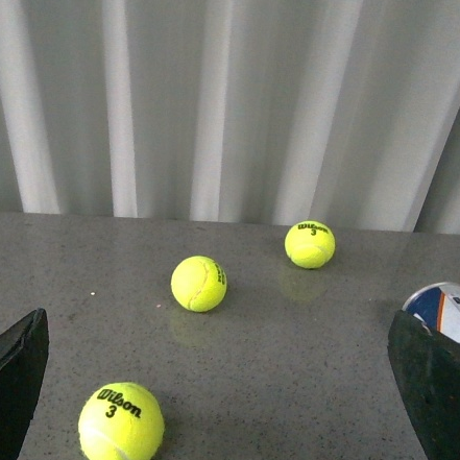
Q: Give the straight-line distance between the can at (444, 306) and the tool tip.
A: Looks like 0.397 m.
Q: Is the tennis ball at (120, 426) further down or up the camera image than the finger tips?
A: In the camera image, the tennis ball at (120, 426) appears further down.
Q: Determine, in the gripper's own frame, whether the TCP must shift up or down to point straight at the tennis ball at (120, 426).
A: Move down.
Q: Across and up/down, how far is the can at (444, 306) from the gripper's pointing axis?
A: It's 0.254 m to the right and 0.189 m down.
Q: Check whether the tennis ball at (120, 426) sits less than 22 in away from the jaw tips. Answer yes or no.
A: Yes
